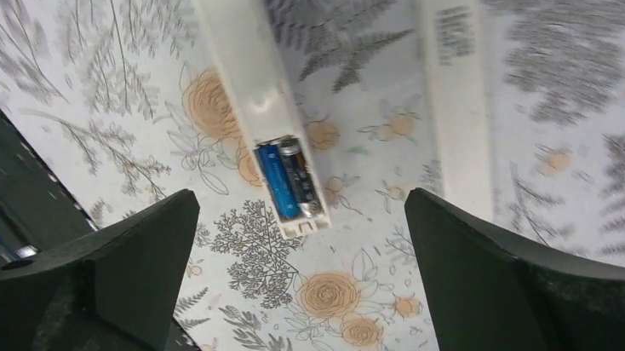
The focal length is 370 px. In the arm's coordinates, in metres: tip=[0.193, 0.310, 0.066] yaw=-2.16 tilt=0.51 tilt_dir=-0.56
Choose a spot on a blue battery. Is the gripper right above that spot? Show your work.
Blue battery: pixel (271, 159)
Where the gripper would land: (303, 156)
Gap right in the image ≈ -0.017 m
Gap up in the image ≈ 0.000 m
Image right, in the arm's axes = (cos(yaw), sin(yaw)) = (cos(-2.16), sin(-2.16)) = (-0.556, -0.831)
Image up, in the arm's axes = (-sin(yaw), cos(yaw)) = (0.831, -0.556)
Move = gap right · image right + gap up · image up = -0.017 · (-0.556, -0.831) + 0.000 · (0.831, -0.556) = (0.009, 0.014) m
New position = tip + move = (0.193, 0.310) + (0.009, 0.014) = (0.202, 0.324) m
Length of the move = √(0.009² + 0.014²) = 0.017 m
Lined up (within 0.02 m)? 0.017 < 0.02, so yes
